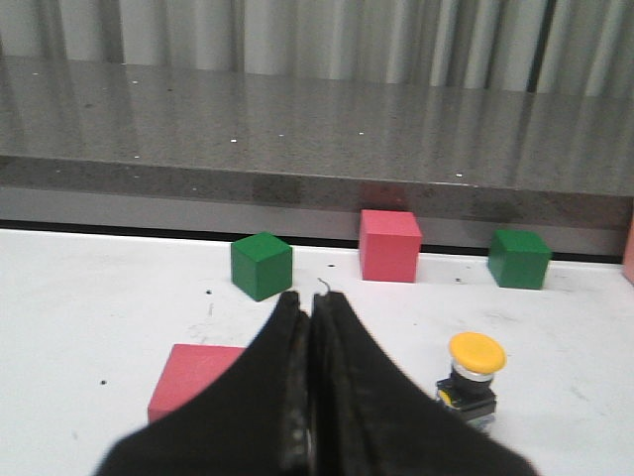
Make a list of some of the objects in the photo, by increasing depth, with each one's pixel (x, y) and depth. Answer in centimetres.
- red block: [188, 369]; 32.5 cm
- bottle with yellow cap: [467, 393]; 34.2 cm
- green block: [262, 263]; 47.8 cm
- red block: [390, 242]; 52.0 cm
- green block: [517, 259]; 53.3 cm

